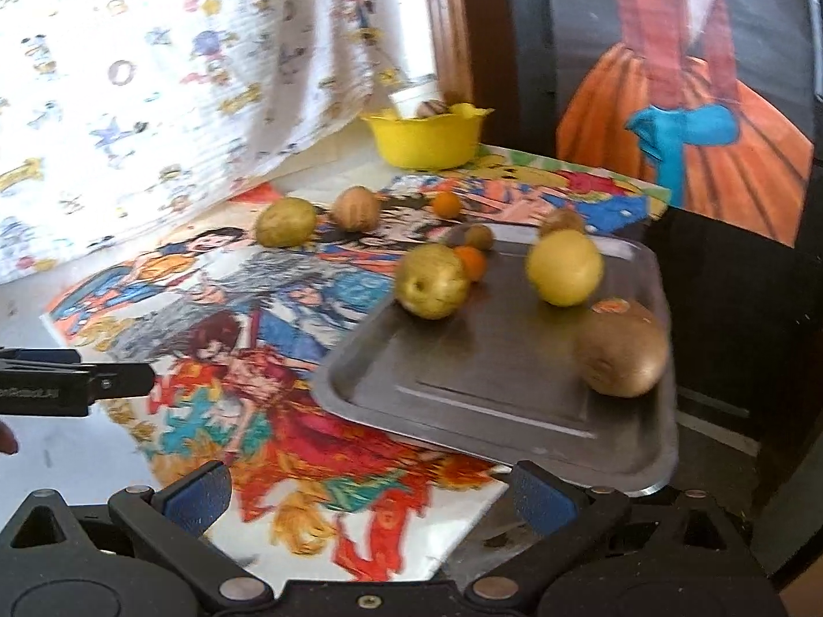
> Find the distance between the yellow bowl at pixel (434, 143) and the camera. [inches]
That's 23.5 in.
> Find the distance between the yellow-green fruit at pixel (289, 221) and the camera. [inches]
That's 16.8 in.
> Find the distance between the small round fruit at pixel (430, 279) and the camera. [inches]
That's 10.8 in.
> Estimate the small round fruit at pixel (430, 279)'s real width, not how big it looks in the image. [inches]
Maybe 2.0 in.
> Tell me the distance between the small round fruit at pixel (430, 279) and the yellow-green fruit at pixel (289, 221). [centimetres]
That's roughly 21.7 cm.
